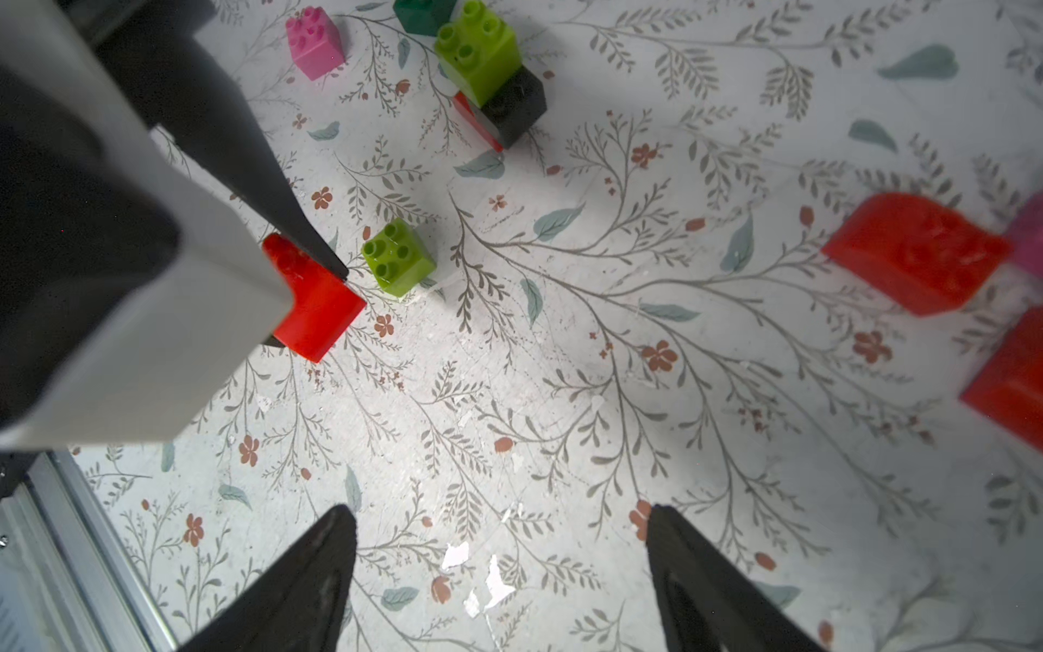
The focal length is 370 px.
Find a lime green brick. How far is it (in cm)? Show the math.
Position in the image: (396, 256)
Edge pixels: (375, 276), (419, 240)
Size in pixels = sqrt((419 - 375)^2 + (276 - 240)^2) = 57 px
True size: about 3.2 cm
Depth = focal length * true size / size in pixels = 370 * 3.2 / 57 = 20.8 cm
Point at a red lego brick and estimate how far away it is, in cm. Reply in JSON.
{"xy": [907, 243], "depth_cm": 15.5}
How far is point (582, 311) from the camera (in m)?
0.205
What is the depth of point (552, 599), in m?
0.186
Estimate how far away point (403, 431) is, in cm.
22.0
